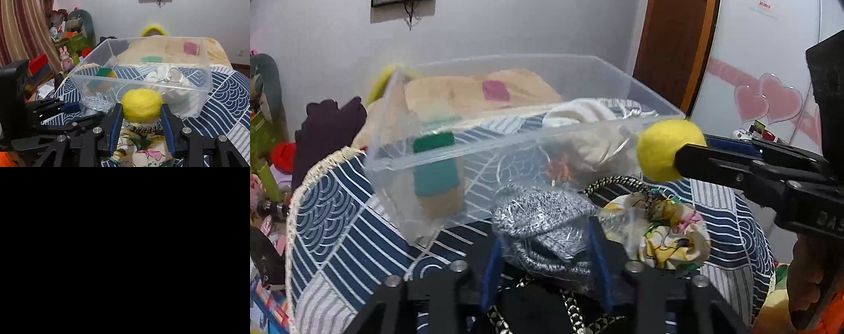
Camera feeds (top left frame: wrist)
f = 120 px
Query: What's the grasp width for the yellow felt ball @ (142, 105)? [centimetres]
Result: Roughly 3.8 centimeters
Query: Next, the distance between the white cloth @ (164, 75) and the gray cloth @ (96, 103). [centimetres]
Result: Roughly 11.8 centimeters
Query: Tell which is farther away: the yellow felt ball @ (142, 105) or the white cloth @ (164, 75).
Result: The white cloth
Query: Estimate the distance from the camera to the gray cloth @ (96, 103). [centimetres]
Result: Roughly 18.4 centimeters
